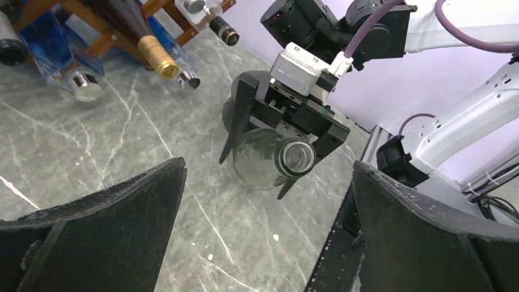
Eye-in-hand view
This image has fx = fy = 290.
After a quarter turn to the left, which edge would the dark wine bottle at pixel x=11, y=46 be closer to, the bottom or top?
bottom
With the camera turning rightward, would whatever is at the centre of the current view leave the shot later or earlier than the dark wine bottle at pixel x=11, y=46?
later
